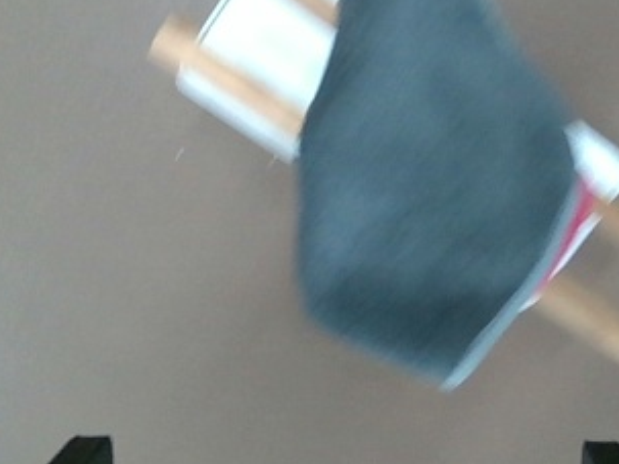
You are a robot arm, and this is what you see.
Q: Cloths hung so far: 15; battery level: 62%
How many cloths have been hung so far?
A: 15 cloths
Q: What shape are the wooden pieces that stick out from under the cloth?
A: Long, straight rods
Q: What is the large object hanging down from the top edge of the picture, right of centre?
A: It is a piece of cloth draped over wooden rods.
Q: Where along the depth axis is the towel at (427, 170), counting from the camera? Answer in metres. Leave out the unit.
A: 0.296
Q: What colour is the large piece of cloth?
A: Blue
